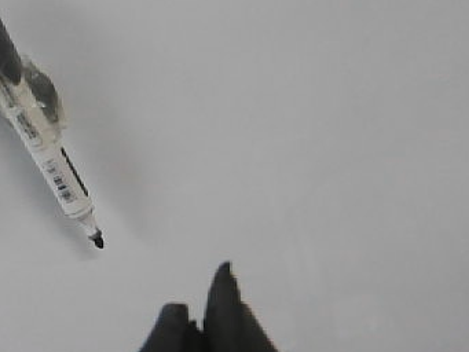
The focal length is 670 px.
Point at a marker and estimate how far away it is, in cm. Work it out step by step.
Pixel: (22, 91)
Edge pixels: (15, 128), (59, 100)
Apparent size = √((59 − 15)² + (128 − 100)²) = 52 px
Actual size ≈ 2.4 cm
Depth = focal length × actual size / apparent size = 670 × 2.4 / 52 = 30.9 cm
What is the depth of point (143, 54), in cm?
33.5
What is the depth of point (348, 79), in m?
0.363
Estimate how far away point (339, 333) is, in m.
0.415
